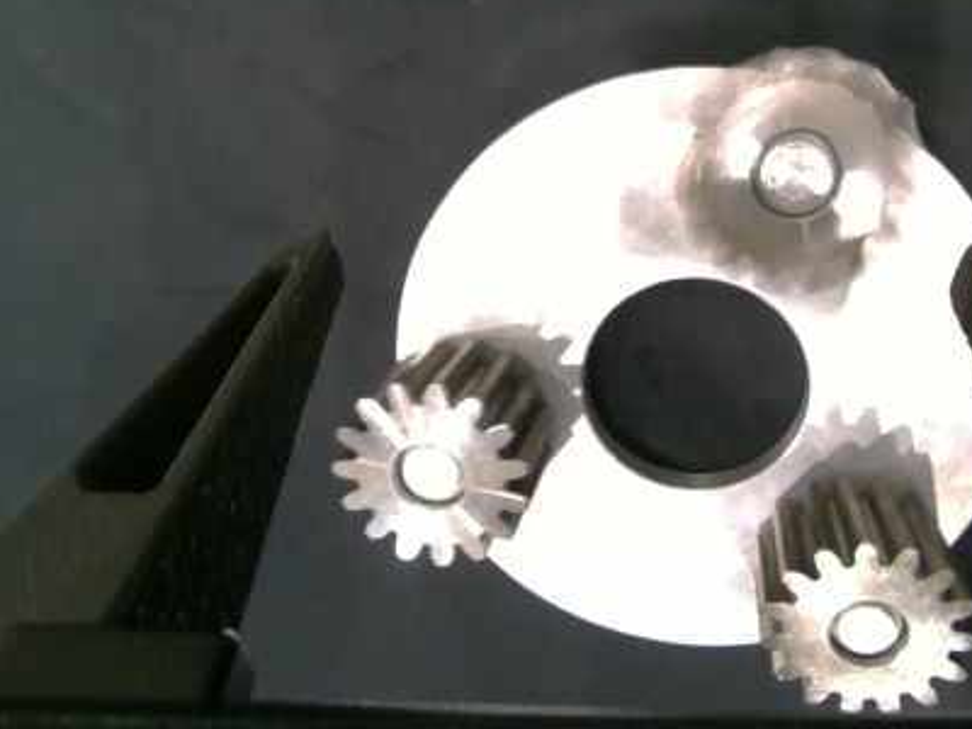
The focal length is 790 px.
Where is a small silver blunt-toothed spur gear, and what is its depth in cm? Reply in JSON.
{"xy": [443, 438], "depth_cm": 15.4}
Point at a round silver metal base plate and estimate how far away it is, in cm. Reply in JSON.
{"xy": [557, 232], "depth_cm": 17.0}
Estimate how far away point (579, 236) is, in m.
0.170
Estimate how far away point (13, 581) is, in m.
0.067
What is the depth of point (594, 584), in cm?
19.7
